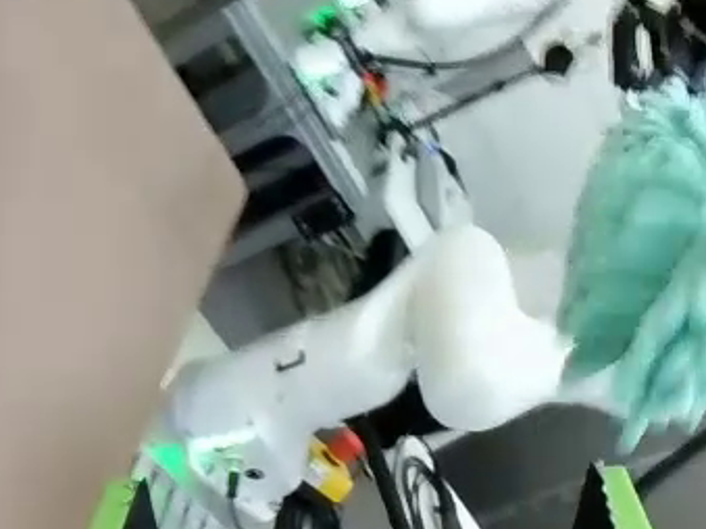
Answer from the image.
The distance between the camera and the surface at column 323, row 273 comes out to 3.1 m.
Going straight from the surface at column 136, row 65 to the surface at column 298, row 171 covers 1.2 m.
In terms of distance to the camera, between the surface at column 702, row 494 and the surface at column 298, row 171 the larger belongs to the surface at column 702, row 494.
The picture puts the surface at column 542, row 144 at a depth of 3.2 m.
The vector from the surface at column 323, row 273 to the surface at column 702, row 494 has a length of 1.7 m.
